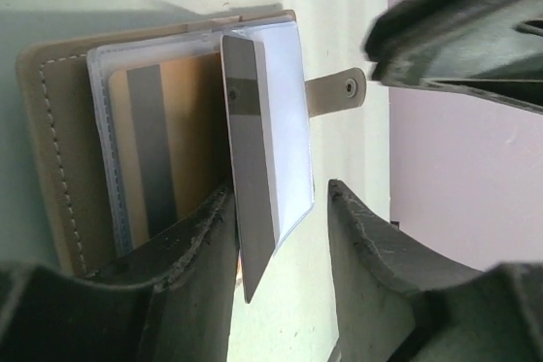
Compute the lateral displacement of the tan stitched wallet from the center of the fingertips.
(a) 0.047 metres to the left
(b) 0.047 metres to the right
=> a
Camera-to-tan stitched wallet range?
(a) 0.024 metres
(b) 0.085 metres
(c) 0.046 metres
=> b
